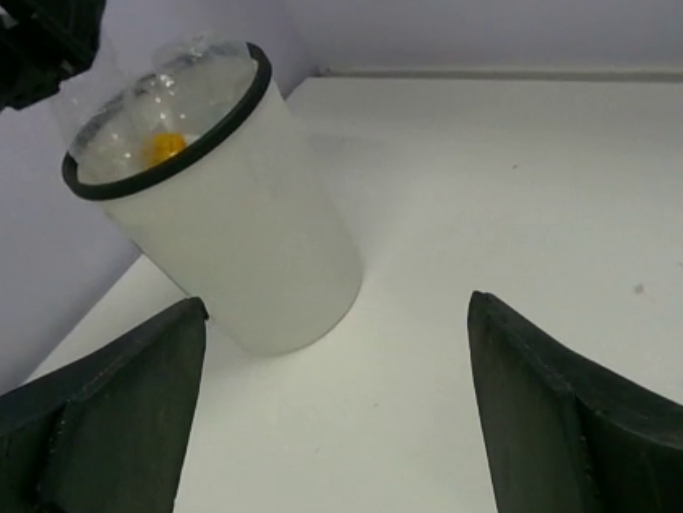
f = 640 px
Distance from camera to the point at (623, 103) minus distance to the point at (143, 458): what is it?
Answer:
Approximately 0.563 m
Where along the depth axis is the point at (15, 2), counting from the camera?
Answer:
Approximately 0.398 m
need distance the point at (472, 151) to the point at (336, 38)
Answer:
Approximately 0.381 m
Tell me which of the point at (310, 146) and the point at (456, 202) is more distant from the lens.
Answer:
The point at (310, 146)
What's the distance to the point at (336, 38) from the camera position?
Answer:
Approximately 0.986 m
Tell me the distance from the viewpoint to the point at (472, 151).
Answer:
Approximately 0.719 m
